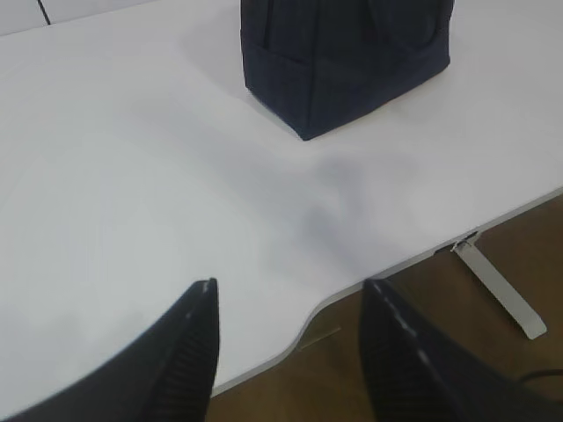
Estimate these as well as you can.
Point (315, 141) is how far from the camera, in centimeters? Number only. 49.5
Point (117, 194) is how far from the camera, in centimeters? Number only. 45.4
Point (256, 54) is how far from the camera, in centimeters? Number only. 47.4
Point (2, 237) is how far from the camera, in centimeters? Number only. 42.2
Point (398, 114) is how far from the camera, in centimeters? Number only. 51.9
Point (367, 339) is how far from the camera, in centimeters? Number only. 11.0
